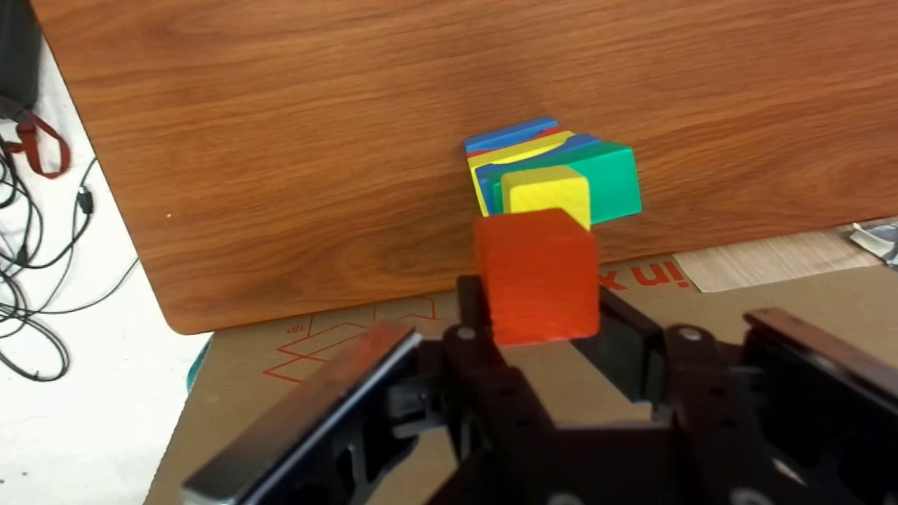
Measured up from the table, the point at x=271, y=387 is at 60 mm.
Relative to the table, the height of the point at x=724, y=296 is 45 mm.
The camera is 359 mm above the table.
